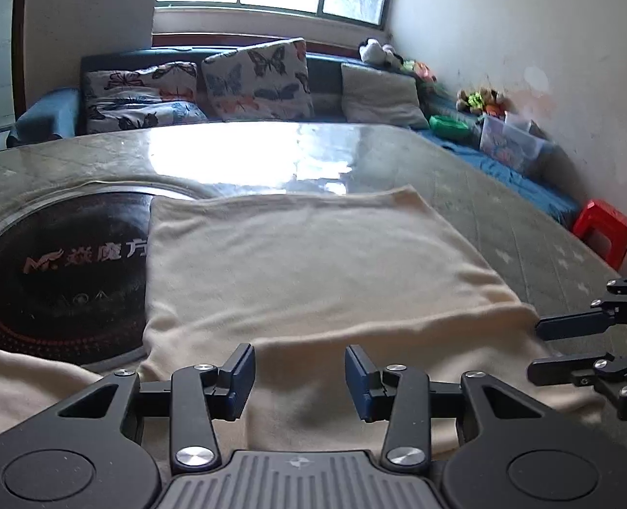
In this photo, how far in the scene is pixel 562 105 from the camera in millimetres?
1635

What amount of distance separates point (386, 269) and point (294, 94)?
183.9 cm

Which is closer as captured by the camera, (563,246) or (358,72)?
(563,246)

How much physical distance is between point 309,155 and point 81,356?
0.363 meters

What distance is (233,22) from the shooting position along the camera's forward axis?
7.821 ft

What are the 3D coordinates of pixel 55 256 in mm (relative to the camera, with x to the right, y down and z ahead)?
(-187, -1, 223)

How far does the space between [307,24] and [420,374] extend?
125.39 inches

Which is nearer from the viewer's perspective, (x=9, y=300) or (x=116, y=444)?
(x=116, y=444)

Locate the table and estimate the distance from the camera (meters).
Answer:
(466, 171), 0.539 meters

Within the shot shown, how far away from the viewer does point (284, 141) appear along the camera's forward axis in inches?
19.29

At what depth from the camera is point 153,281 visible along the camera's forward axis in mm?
218

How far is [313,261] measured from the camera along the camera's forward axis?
0.258 meters

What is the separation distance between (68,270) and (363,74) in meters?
2.272

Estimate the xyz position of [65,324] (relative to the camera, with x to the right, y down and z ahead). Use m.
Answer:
(-0.142, 0.039, 0.176)

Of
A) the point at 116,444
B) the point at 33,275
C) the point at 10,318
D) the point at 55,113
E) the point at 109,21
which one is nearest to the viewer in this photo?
the point at 116,444

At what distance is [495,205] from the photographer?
17.14 inches

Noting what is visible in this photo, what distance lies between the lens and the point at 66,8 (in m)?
1.492

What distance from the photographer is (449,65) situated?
7.816 ft
